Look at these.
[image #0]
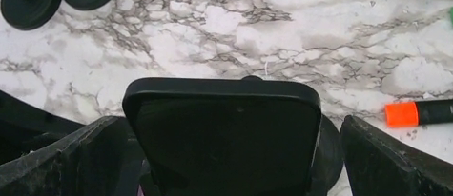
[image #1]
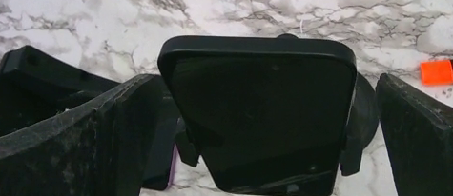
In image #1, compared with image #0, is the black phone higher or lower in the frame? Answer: higher
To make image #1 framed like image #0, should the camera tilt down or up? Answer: up
